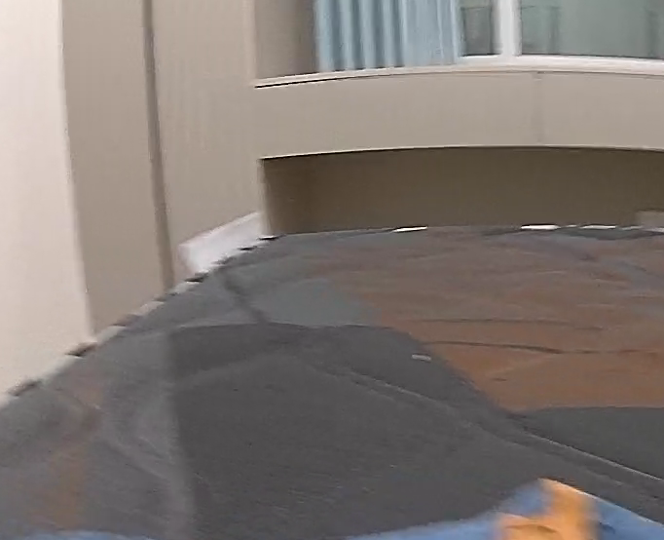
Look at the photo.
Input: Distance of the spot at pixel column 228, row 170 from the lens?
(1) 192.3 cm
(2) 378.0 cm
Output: (1)
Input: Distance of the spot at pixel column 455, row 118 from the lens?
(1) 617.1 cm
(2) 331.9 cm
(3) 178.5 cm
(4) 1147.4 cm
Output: (3)
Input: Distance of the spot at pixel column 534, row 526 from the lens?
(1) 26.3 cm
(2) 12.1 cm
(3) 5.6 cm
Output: (1)
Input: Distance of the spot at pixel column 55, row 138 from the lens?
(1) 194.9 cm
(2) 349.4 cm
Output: (1)
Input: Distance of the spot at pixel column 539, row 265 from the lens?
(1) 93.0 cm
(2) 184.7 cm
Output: (1)
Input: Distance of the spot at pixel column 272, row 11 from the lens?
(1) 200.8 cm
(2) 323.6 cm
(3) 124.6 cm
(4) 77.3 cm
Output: (1)
